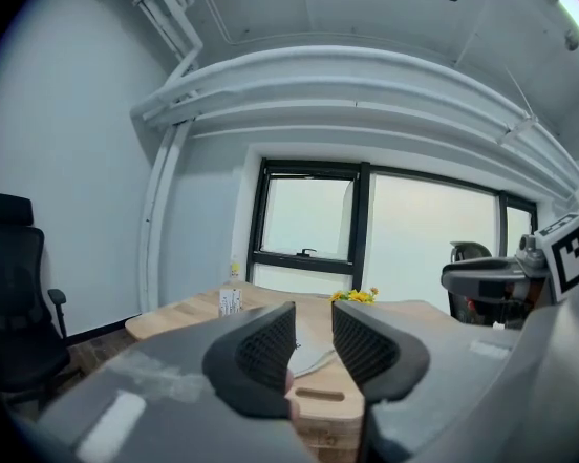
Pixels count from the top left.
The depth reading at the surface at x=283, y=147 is 1146 mm.
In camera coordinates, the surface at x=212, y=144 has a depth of 1257 mm.
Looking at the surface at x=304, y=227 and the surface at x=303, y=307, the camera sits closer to the surface at x=303, y=307.
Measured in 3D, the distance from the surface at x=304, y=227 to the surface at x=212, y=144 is 1117 mm.
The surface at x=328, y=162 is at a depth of 1254 mm.
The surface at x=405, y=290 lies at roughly 1106 mm from the camera.
